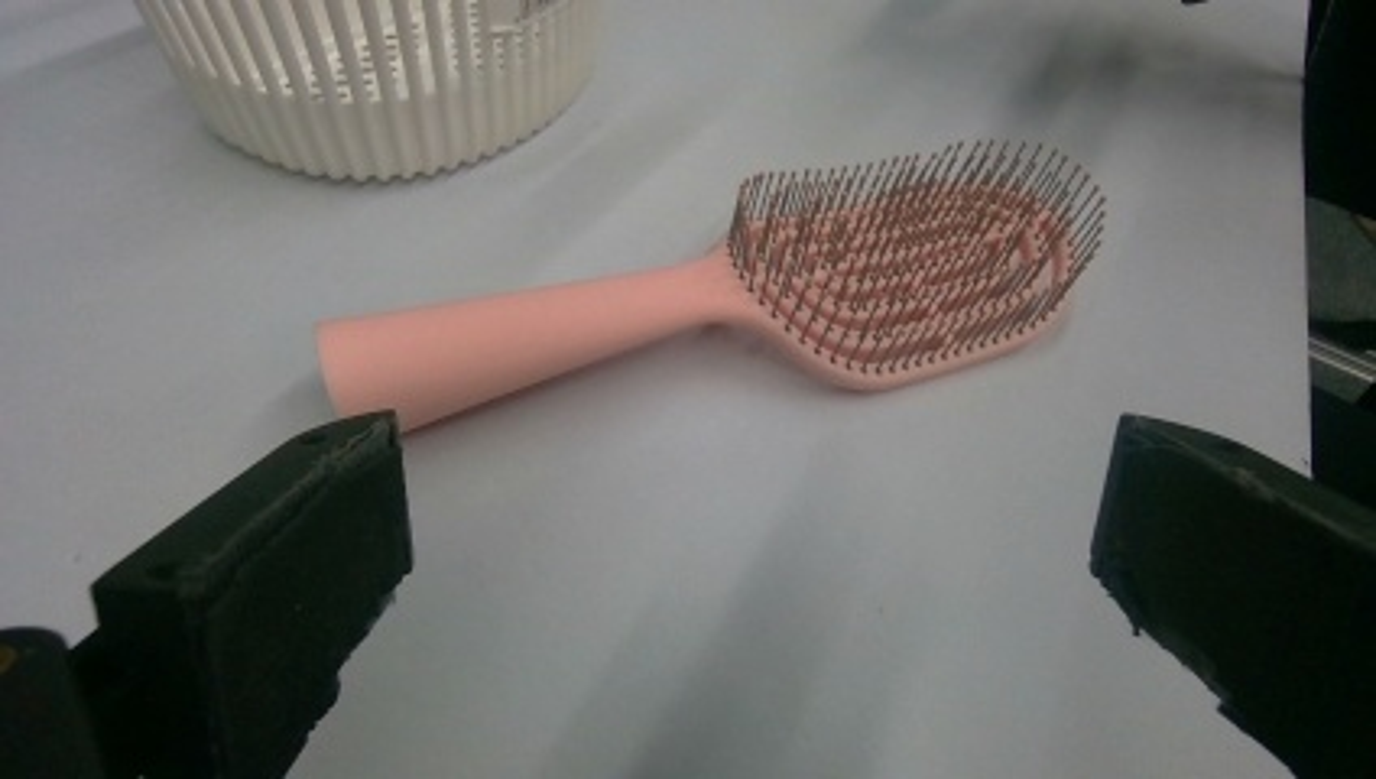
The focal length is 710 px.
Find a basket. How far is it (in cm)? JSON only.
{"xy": [371, 82], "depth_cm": 19.9}
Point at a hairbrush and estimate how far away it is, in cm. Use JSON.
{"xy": [764, 300], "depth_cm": 20.0}
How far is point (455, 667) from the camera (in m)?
0.149
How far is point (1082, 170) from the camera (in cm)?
29.2
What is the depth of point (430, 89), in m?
0.206
